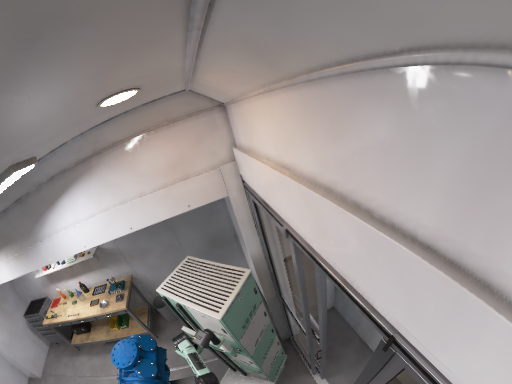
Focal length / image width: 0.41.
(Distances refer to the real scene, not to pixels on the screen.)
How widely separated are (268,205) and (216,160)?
1.581ft

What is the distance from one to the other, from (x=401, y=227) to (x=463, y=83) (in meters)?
0.24

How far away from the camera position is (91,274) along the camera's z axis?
7.890ft

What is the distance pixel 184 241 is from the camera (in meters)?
2.77

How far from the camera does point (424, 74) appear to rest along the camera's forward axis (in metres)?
0.16

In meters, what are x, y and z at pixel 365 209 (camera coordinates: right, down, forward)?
(0.210, 0.034, 0.364)

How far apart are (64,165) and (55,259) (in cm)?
77.2

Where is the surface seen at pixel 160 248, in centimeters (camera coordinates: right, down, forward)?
(-135.0, 79.8, 268.3)

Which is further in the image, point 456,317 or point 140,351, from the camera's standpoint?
point 140,351

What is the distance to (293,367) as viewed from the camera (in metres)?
1.80

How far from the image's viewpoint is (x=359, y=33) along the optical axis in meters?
0.17

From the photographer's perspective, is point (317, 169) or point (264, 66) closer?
point (264, 66)

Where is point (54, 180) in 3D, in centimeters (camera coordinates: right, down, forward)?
(-128.4, -7.3, 89.7)

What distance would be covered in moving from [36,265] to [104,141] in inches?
50.14

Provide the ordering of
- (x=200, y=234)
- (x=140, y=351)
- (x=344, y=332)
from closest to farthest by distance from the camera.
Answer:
(x=140, y=351)
(x=344, y=332)
(x=200, y=234)

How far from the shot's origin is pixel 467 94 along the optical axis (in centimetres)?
11.9

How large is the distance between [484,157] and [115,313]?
3.35 m

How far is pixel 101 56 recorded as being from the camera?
0.704ft

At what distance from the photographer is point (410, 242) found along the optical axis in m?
0.26

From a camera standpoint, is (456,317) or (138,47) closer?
(456,317)

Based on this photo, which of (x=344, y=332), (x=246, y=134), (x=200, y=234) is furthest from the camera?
(x=200, y=234)

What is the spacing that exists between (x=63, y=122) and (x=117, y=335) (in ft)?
11.31

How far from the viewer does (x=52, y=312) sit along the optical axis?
72.51 inches
